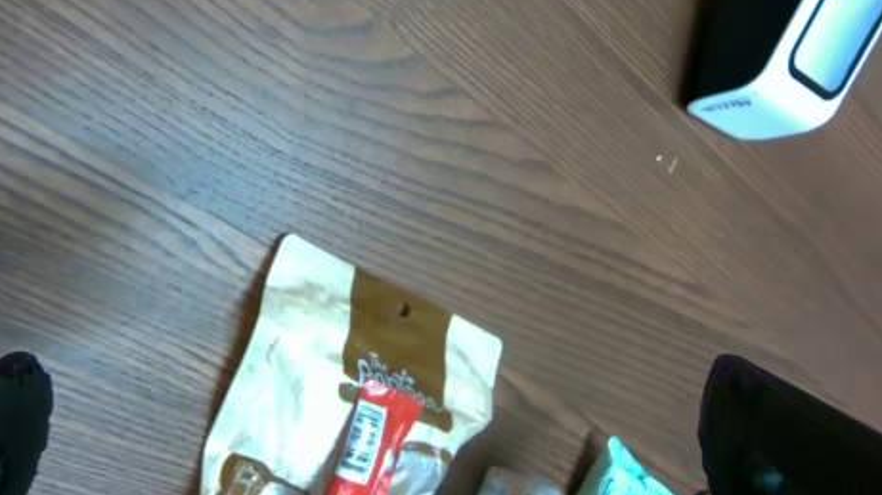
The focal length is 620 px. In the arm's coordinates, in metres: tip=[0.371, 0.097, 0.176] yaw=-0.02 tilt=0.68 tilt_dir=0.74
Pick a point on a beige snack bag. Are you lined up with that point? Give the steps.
Beige snack bag: pixel (347, 329)
Where the gripper would land if lowered vertically: (135, 245)
Gap right in the picture ≈ 0.090 m
Gap up in the picture ≈ -0.040 m
Picture right, in the arm's axes = (cos(yaw), sin(yaw)) = (cos(-0.02), sin(-0.02)) = (1.000, -0.020)
Picture up, in the arm's axes = (-sin(yaw), cos(yaw)) = (0.020, 1.000)
Move = gap right × picture right + gap up × picture up = 0.090 × (1.000, -0.020) + (-0.040) × (0.020, 1.000) = (0.089, -0.042) m
Target = tip + move = (0.371, 0.097) + (0.089, -0.042) = (0.460, 0.055) m
Distance to move = √(0.089² + (-0.042)²) = 0.098 m
Lined up (within 0.02 m)? 0.098 ≥ 0.02, so no
